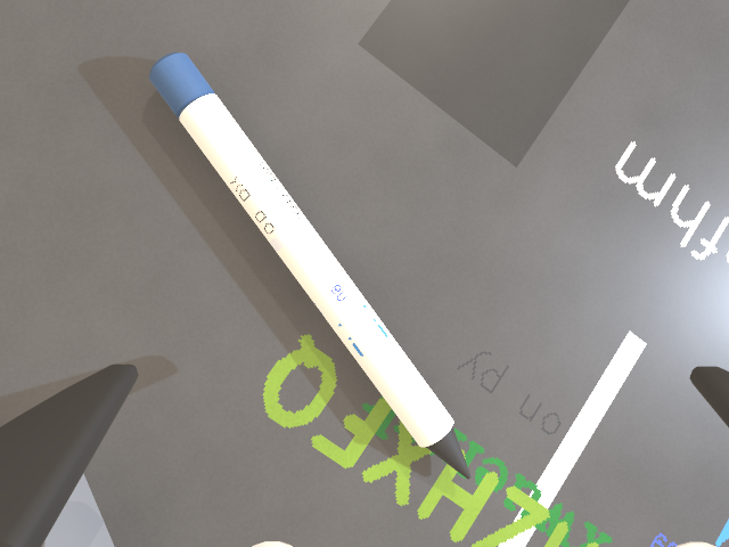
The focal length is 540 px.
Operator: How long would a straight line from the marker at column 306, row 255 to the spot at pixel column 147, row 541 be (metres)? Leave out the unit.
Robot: 0.081
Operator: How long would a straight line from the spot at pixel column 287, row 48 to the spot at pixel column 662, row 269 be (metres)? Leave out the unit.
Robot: 0.126
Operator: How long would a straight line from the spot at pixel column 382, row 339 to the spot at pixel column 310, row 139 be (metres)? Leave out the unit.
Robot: 0.057
